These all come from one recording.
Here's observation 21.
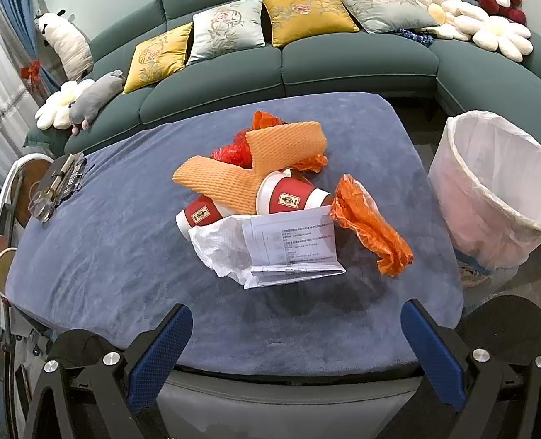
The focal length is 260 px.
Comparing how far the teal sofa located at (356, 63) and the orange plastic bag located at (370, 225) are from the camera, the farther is the teal sofa.
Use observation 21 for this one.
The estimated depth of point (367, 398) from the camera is 0.204 meters.
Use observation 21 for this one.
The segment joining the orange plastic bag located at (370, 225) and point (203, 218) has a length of 0.225 meters.
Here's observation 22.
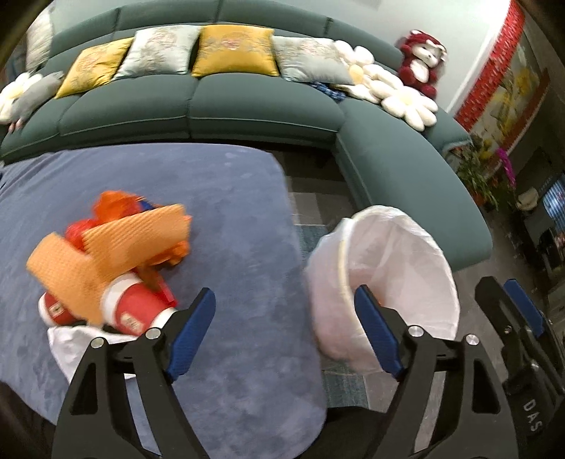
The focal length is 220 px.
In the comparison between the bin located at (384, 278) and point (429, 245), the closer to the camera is point (429, 245).
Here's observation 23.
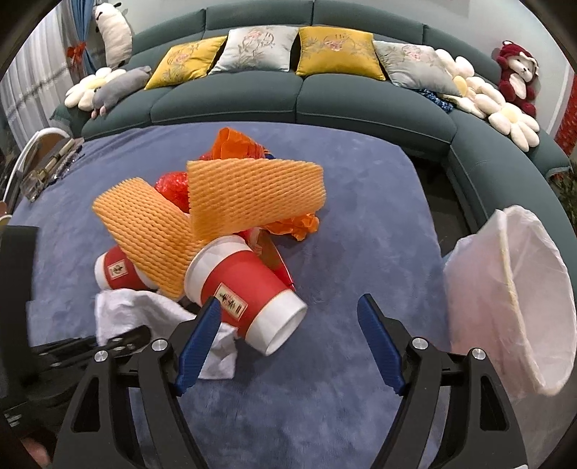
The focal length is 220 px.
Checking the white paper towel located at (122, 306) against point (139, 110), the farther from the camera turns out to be point (139, 110).
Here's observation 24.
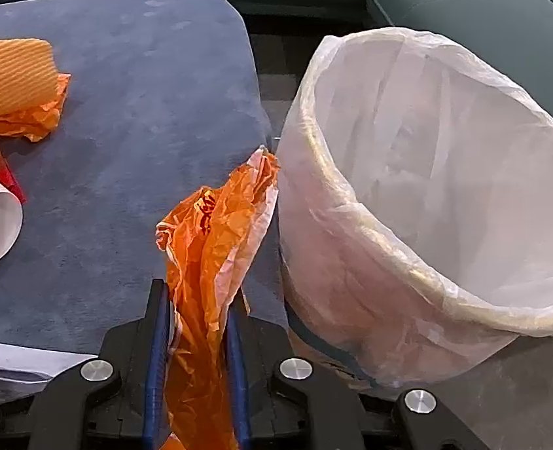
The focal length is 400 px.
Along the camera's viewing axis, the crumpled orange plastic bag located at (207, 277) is 0.110 meters out.
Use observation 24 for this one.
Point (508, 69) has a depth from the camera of 0.590 meters.
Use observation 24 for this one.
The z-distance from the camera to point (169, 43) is 0.389 meters.
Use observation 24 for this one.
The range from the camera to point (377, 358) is 0.249 meters.
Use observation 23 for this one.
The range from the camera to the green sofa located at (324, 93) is 0.728 meters.
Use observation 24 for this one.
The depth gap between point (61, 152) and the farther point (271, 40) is 0.891 meters.
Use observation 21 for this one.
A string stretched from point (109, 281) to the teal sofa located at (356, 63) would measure 1.084 meters.
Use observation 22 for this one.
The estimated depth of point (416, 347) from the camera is 0.064 meters.
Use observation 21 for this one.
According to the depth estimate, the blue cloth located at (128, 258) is 0.412 meters from the camera.
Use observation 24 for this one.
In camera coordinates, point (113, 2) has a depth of 0.432 meters.
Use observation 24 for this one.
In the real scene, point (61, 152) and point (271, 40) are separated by 1.042 meters, point to point.
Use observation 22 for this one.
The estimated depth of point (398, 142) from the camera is 0.843 meters.
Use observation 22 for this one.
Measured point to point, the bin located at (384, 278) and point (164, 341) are 0.431 meters apart.
